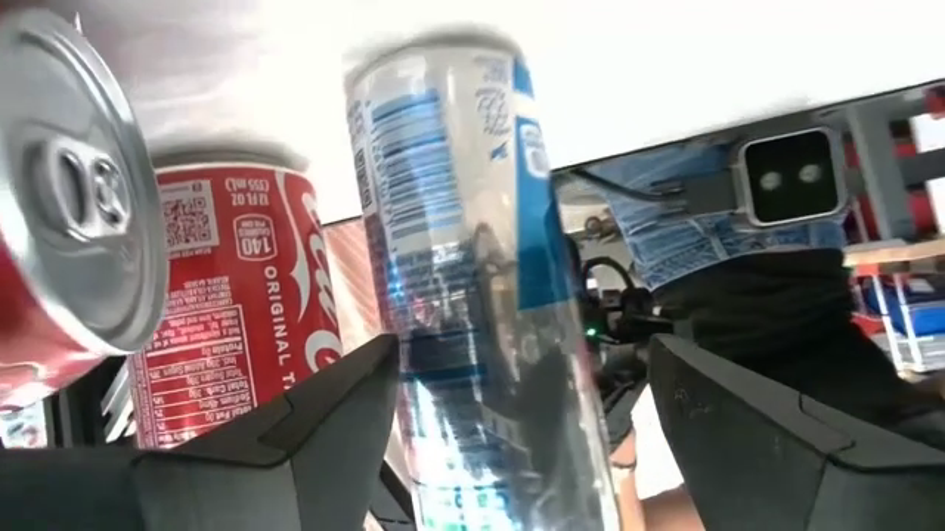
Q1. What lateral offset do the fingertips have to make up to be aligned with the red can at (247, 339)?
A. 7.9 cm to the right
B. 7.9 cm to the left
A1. B

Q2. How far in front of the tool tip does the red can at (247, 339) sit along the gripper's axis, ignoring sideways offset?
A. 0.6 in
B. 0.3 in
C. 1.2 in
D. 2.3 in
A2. C

